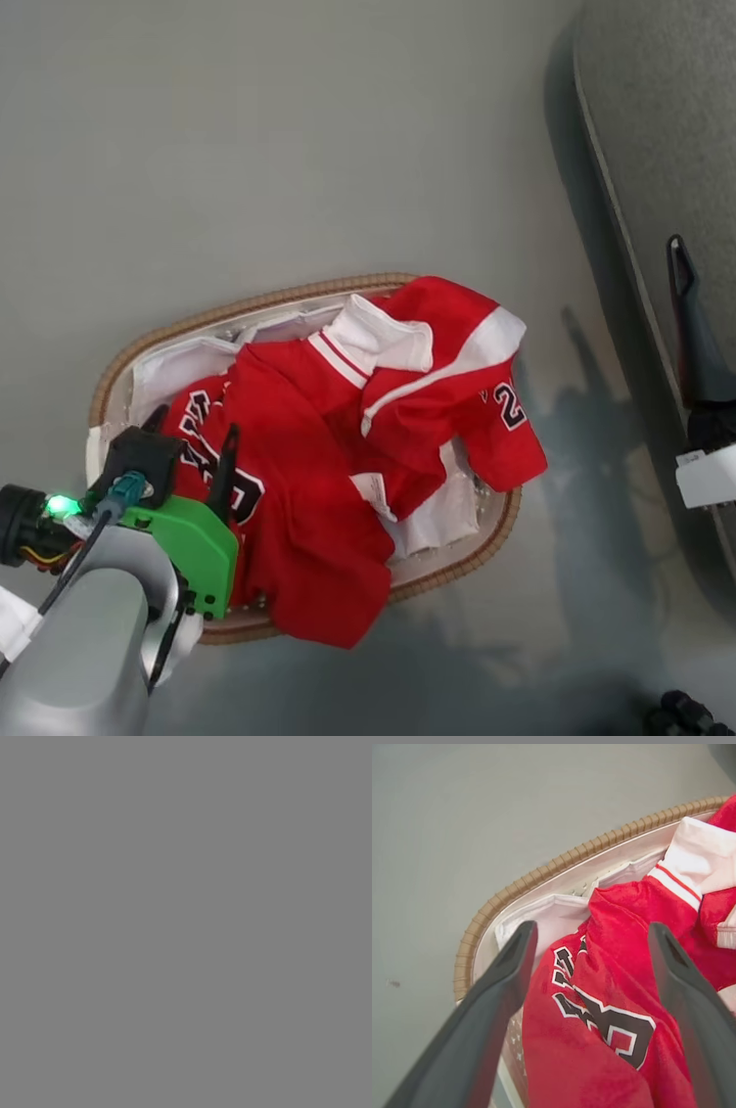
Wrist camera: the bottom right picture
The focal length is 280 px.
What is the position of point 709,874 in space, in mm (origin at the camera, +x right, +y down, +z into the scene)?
(134, -45, 222)

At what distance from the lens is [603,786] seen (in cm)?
39.3

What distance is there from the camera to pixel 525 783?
0.40m

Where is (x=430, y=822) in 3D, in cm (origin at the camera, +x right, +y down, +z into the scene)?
(-16.8, -14.4, 39.0)

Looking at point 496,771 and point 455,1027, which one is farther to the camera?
point 496,771

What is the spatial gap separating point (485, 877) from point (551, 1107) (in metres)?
0.28

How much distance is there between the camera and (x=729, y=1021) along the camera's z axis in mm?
63

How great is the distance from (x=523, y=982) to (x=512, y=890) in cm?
11.8

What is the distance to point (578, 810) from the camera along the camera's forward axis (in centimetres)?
38.5

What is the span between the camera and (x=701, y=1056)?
6.1 cm

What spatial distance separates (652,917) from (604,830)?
19.8 centimetres

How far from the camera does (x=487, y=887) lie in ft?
1.19

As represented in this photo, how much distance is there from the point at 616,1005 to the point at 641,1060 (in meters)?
0.04

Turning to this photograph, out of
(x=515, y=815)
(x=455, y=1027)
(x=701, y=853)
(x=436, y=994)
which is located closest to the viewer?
(x=455, y=1027)

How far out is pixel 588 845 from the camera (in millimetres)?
206

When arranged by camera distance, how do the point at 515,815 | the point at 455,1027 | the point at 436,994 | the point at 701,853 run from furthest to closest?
the point at 515,815
the point at 436,994
the point at 701,853
the point at 455,1027

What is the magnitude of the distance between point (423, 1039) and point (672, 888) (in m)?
0.31

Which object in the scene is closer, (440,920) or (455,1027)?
(455,1027)

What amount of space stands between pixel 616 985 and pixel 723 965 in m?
0.11

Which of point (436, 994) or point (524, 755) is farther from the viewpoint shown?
point (524, 755)

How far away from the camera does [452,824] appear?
38.7cm

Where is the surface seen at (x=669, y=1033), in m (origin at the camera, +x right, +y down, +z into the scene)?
(0.081, 0.076, 0.187)

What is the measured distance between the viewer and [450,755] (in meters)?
0.42
